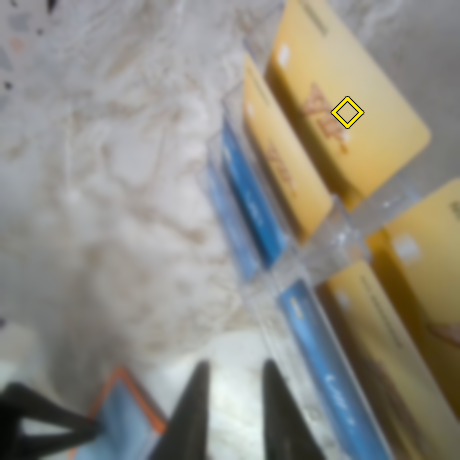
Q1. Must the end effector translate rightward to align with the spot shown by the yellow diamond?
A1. Yes.

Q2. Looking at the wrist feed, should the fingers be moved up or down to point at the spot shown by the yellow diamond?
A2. Up.

